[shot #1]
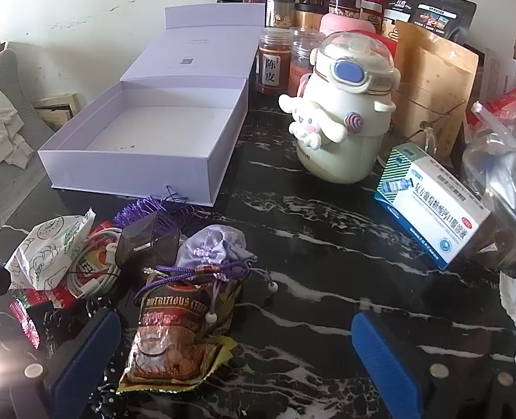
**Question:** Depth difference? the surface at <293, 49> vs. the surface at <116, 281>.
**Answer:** Roughly 19.3 cm.

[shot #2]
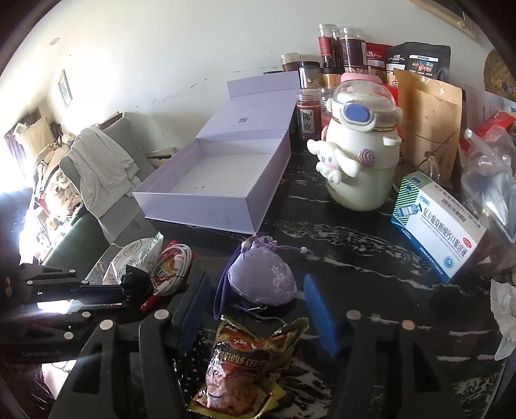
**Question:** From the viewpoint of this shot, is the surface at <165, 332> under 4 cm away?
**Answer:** No.

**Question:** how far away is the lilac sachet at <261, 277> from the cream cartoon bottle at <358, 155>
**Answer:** Roughly 16.1 cm.

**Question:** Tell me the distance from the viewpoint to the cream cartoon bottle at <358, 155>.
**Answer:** Roughly 18.0 cm.

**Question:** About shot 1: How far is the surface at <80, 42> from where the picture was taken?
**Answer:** Roughly 63.1 cm.

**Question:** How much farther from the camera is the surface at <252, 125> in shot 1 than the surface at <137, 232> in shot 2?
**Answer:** 9.5 cm.

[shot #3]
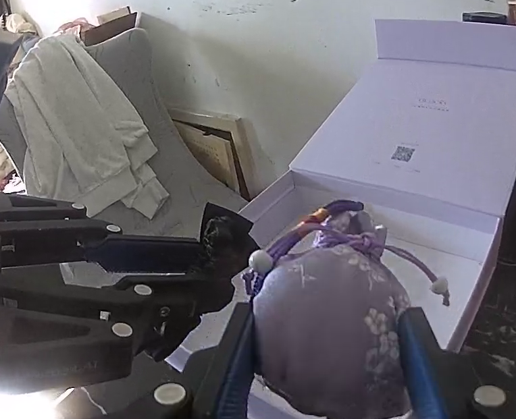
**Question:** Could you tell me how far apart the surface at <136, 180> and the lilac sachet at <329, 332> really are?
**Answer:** Roughly 90.9 cm.

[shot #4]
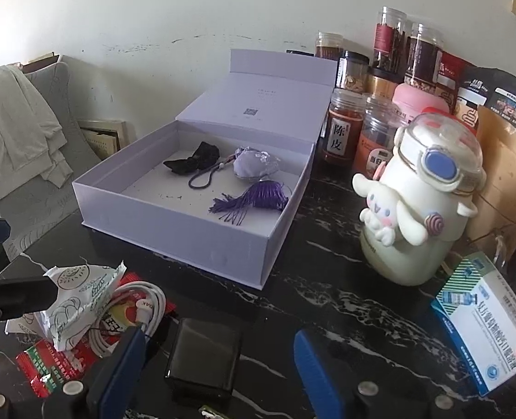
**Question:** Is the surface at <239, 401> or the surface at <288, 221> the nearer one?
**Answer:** The surface at <239, 401>.

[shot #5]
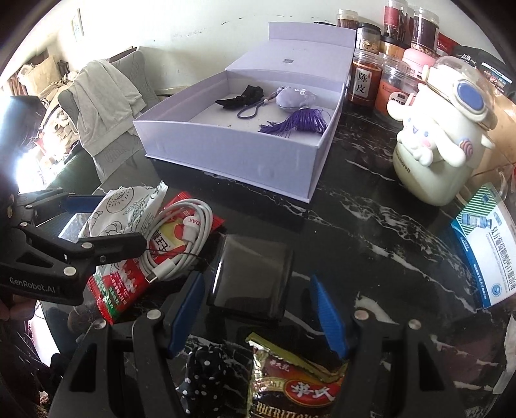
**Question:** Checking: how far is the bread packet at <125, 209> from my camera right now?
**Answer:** Roughly 12.3 cm.

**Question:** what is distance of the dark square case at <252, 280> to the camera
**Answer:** Roughly 10.4 cm.

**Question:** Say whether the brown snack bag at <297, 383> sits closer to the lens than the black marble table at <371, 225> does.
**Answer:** Yes.

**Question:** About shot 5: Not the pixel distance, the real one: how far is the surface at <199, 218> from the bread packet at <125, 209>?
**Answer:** Roughly 5.9 cm.

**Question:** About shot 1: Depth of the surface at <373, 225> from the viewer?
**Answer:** Roughly 28.0 cm.

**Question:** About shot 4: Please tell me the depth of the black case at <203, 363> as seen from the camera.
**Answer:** Roughly 15.0 cm.

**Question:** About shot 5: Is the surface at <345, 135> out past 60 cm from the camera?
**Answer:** No.

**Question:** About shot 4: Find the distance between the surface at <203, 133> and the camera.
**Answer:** Roughly 43.2 cm.

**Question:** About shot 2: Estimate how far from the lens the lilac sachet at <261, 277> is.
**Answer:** Roughly 11.2 cm.

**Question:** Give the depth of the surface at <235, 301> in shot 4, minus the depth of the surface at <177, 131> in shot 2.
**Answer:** -60.3 cm.

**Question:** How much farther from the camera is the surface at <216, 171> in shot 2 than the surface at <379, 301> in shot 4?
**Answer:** 14.7 cm.

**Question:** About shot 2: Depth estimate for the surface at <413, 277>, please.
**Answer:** Roughly 16.4 cm.

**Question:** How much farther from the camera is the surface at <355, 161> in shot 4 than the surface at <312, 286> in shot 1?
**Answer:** 21.5 cm.

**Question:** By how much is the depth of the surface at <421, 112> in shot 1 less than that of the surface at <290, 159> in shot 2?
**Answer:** 10.7 cm.

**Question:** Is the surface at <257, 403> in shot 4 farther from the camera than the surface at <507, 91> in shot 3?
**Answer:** No.

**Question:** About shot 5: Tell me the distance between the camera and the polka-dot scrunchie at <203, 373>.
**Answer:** Roughly 8.1 cm.

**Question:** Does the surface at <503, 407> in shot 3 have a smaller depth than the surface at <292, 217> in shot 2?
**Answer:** Yes.

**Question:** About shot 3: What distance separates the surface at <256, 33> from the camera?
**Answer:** Roughly 79.5 cm.

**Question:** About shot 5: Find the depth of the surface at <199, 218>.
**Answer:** Roughly 15.2 cm.

